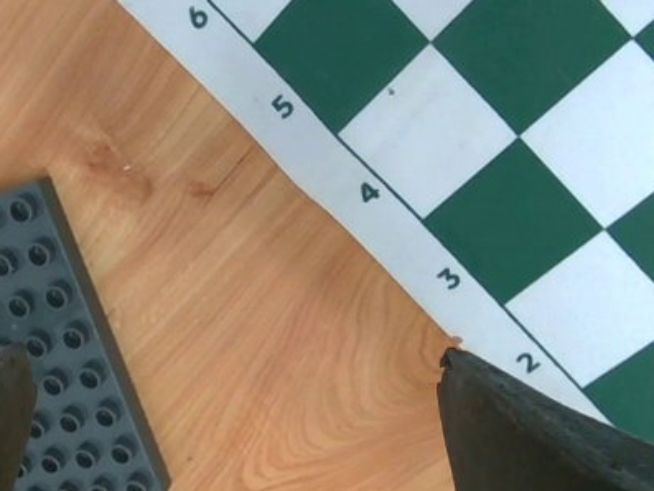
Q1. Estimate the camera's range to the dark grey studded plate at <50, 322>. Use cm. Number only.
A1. 24.5

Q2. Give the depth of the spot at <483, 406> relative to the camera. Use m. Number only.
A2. 0.126

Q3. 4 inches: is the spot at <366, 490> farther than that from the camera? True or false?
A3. true

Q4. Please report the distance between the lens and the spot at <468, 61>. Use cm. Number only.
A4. 20.8

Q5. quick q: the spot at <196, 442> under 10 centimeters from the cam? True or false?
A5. false

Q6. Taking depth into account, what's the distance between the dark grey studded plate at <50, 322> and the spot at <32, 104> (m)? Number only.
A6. 0.076

